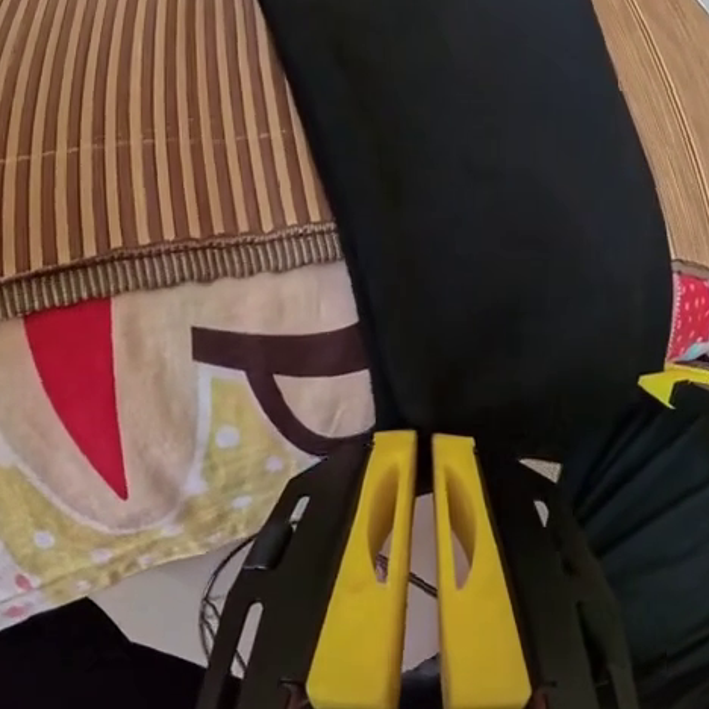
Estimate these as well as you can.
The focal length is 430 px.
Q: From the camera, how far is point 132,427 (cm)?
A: 15.2
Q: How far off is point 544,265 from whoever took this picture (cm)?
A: 23.7
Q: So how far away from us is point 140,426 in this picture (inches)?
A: 6.0
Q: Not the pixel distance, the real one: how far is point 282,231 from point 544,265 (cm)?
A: 15.1
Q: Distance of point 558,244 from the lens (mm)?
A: 244
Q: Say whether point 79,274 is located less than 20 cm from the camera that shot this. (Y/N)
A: Y
